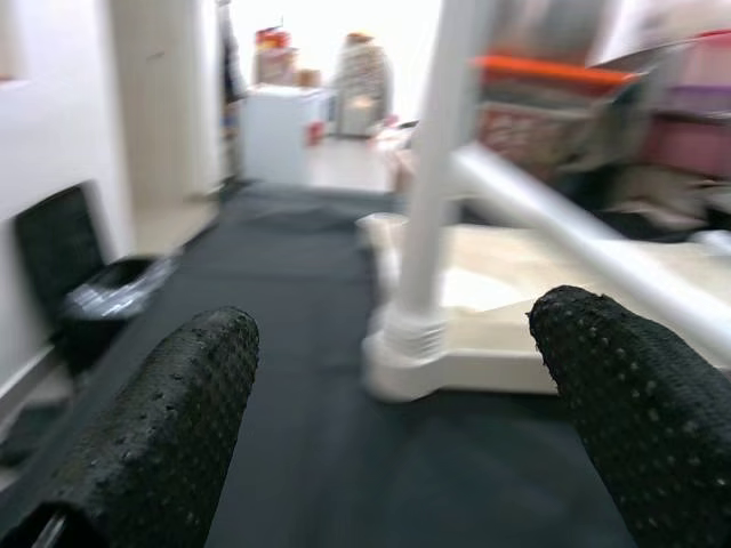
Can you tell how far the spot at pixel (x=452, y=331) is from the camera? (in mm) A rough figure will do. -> 376 mm
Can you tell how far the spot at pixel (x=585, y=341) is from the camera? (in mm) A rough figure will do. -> 82 mm
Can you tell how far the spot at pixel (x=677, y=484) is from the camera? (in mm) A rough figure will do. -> 62 mm
